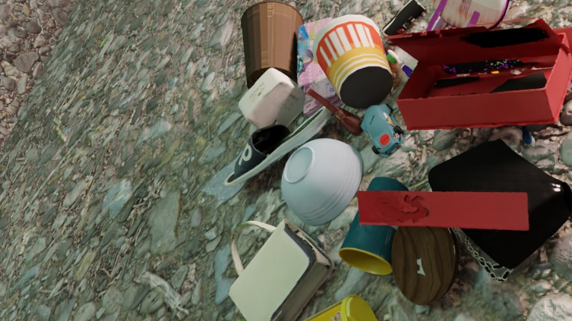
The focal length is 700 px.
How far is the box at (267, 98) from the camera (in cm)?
134.3
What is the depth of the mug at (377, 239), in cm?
97.8
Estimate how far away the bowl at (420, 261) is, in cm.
89.0
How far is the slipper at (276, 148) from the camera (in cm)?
125.4
